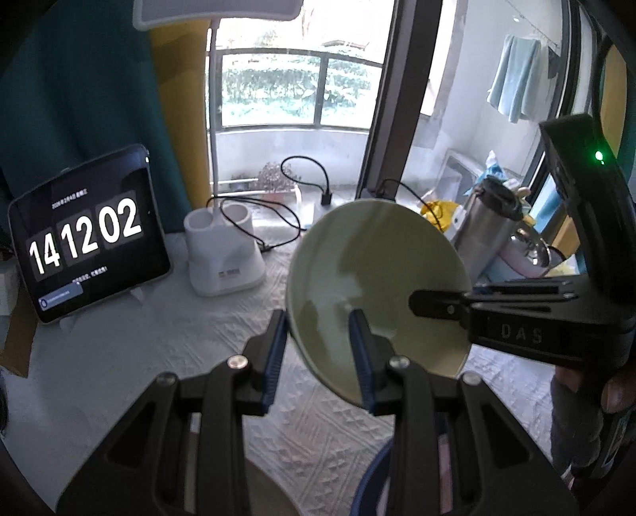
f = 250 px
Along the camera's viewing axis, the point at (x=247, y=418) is 7.3 in out.
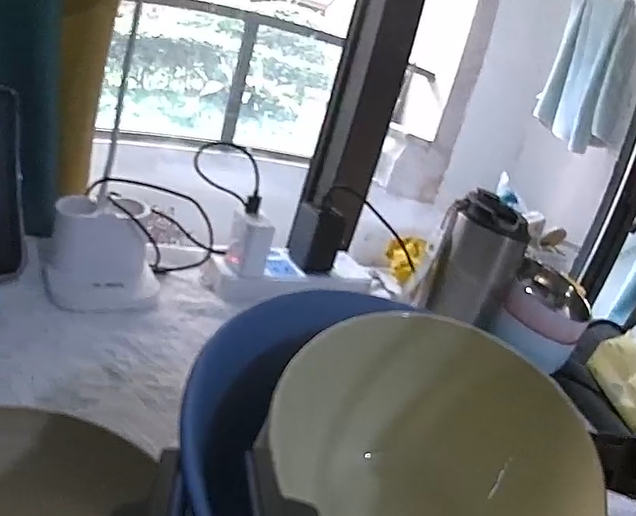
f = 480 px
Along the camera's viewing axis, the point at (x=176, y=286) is 17.7 in out.
